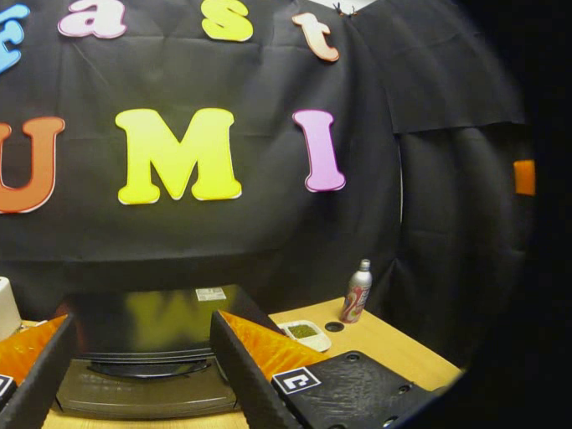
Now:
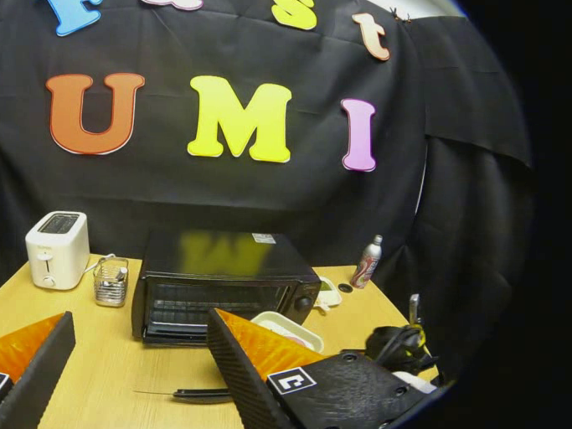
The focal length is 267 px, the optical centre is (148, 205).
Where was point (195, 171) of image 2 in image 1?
[131, 221]
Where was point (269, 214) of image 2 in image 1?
[225, 260]
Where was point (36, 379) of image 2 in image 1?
on the gripper
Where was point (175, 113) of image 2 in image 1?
[101, 157]
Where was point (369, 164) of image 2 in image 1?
[338, 181]
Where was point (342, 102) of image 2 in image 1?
[294, 116]
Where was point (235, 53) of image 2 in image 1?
[164, 79]
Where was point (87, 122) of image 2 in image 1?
[7, 176]
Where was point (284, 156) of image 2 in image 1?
[234, 190]
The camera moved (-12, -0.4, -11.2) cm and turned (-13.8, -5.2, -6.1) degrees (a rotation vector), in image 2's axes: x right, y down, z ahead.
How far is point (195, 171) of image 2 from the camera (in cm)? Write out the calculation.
Same point in image 1: (131, 221)
Lens distortion: too large to triangulate
Estimated depth ≈ 76.2 cm
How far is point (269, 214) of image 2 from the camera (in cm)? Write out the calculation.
Same point in image 1: (225, 260)
Lens distortion: too large to triangulate
Estimated depth ≈ 77.2 cm
